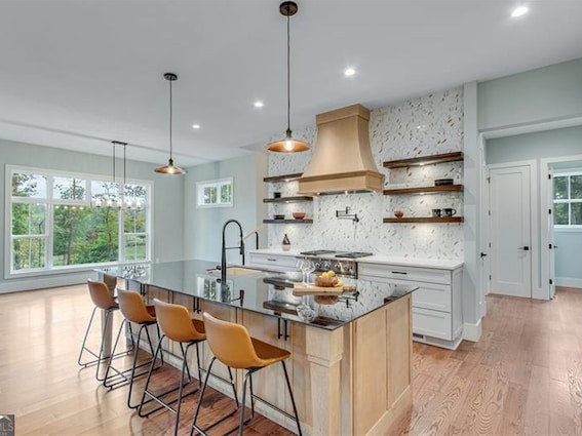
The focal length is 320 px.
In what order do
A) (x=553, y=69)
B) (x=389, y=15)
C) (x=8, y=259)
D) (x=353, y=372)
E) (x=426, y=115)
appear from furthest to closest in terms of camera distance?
(x=8, y=259), (x=426, y=115), (x=553, y=69), (x=389, y=15), (x=353, y=372)

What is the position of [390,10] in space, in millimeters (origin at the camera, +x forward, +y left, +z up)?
(2477, -756, 1579)

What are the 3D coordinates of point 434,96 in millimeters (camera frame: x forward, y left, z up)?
(4159, -1822, 1540)

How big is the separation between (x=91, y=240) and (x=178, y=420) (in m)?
6.63

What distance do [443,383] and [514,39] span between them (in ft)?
10.2

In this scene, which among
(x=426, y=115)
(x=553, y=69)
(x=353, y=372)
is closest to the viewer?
(x=353, y=372)

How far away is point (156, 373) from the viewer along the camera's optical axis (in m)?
2.96

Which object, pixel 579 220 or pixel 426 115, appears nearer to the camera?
pixel 426 115

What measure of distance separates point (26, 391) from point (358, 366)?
278 centimetres

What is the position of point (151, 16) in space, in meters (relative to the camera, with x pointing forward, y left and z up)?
(2.50, 1.10, 1.59)

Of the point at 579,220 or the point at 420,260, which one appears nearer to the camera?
the point at 420,260

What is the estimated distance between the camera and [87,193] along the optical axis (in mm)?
7269

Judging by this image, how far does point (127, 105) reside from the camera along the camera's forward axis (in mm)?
4327

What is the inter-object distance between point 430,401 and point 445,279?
1360mm

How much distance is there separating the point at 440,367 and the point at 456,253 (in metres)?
1.44

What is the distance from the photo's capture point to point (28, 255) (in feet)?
20.9

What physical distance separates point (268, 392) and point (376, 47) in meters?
3.06

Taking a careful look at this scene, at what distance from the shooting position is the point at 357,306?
1916 mm

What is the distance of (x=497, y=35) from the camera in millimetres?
2850

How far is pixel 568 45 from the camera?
3071 millimetres

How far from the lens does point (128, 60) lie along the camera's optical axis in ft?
10.3

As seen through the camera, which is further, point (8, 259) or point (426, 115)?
point (8, 259)

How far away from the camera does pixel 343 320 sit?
1663 millimetres
